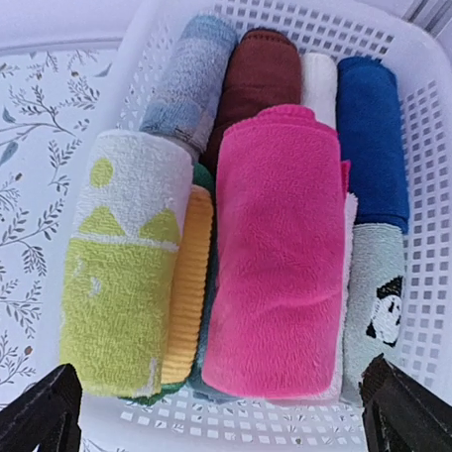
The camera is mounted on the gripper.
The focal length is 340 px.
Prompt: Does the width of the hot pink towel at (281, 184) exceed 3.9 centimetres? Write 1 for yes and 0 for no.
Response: 1

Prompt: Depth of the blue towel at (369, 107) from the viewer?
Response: 25.7 centimetres

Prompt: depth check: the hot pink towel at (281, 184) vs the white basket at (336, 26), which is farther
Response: the white basket

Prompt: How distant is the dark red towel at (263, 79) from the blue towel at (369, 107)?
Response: 9.3 centimetres

